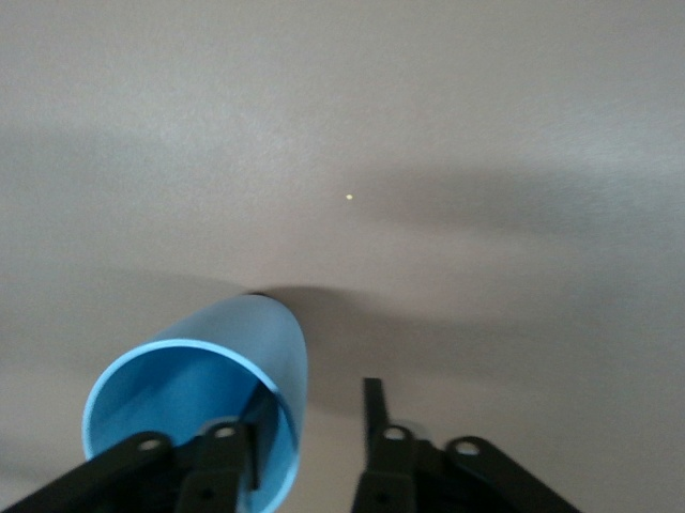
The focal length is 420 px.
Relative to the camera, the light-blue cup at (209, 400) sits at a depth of 222 mm.
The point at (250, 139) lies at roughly 224 mm from the camera.
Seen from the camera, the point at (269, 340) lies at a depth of 179 mm.
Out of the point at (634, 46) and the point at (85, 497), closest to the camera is the point at (85, 497).
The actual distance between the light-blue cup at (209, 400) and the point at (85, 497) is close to 132 mm.
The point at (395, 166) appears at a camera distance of 222 mm.
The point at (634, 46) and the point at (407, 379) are 211 mm apart.
